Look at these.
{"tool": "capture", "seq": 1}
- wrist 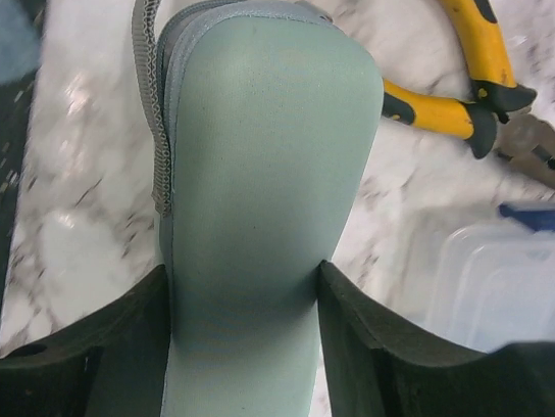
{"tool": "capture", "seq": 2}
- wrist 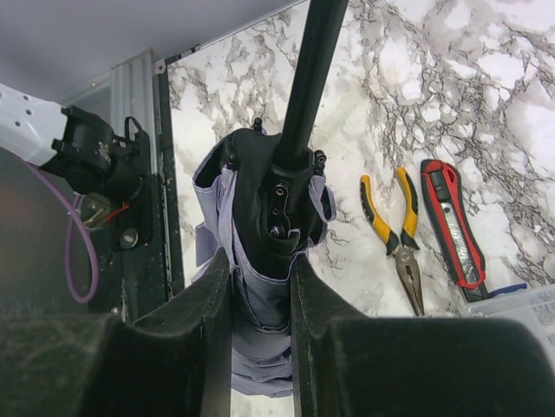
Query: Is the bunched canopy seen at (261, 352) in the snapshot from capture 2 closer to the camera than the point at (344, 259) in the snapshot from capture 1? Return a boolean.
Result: true
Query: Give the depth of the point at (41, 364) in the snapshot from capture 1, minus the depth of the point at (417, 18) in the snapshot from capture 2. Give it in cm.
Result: -41.3 cm
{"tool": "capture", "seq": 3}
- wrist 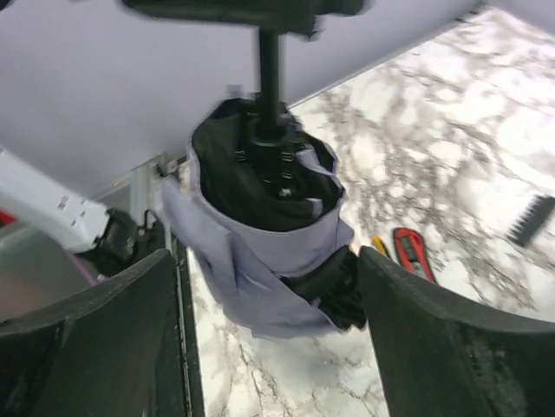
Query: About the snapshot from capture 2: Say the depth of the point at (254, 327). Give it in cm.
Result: 12.4 cm
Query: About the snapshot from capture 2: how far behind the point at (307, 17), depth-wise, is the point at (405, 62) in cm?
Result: 35.6 cm
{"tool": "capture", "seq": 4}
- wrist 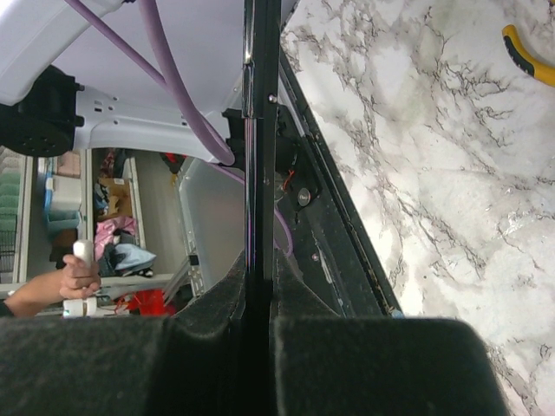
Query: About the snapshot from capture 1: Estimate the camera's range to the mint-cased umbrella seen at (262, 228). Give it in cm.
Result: 11.7 cm
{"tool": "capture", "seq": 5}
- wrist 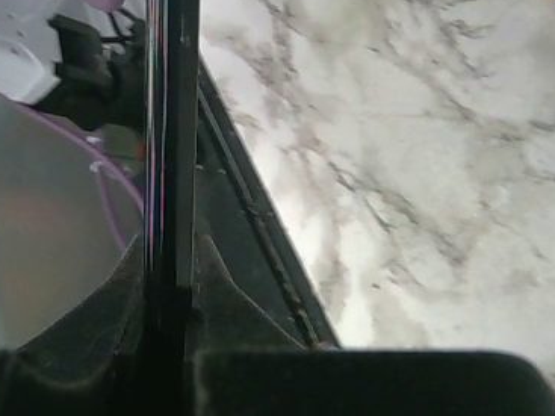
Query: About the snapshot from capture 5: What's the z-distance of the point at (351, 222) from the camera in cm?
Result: 46.5 cm
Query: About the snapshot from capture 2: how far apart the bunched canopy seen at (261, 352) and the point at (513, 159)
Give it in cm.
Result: 36.3 cm
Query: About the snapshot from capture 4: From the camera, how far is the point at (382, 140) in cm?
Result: 45.3 cm
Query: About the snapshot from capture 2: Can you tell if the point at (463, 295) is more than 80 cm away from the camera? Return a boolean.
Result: false
